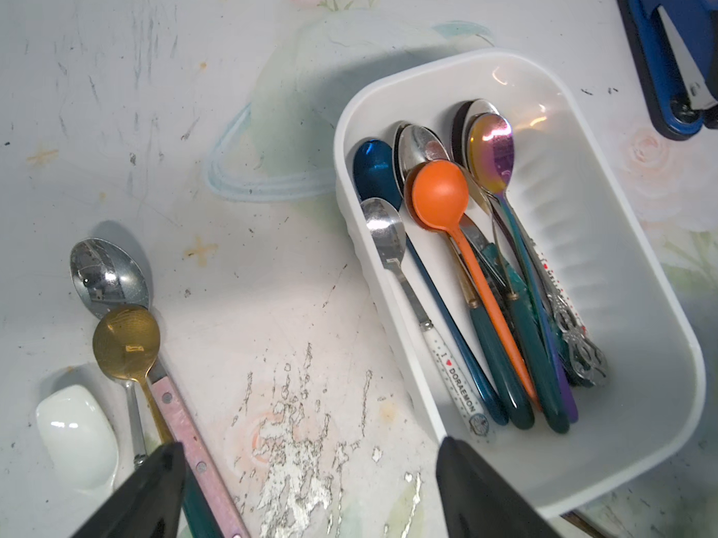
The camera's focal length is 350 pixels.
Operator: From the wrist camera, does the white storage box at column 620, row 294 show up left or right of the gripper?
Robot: Right
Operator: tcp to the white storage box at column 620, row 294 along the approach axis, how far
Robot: Approx. 5.0 in
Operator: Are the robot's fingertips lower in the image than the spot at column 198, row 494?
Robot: No
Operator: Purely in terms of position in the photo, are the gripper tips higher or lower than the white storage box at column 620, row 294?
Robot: Lower
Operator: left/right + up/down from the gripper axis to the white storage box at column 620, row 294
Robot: Right 7.9 in, down 1.6 in
